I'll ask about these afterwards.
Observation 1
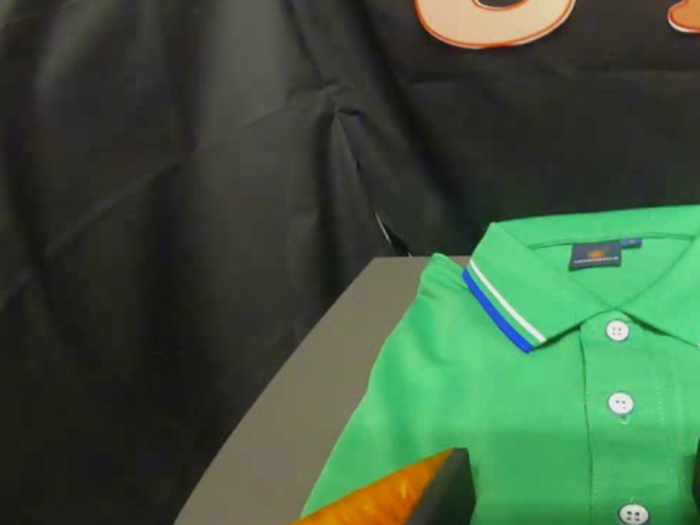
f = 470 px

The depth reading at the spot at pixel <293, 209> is 80.3 centimeters.
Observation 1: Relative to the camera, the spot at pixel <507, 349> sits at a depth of 23.5 centimeters.
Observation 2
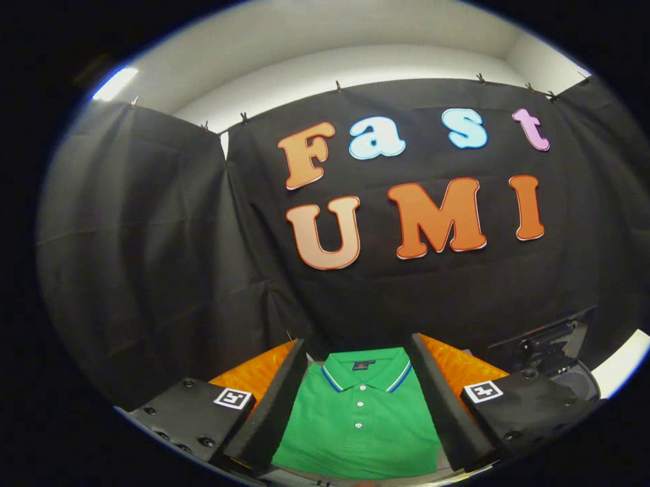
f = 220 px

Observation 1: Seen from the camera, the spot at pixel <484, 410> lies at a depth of 20.0 centimeters.
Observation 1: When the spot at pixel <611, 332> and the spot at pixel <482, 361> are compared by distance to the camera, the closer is the spot at pixel <611, 332>.
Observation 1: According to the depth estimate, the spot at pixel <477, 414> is 19.9 centimeters from the camera.
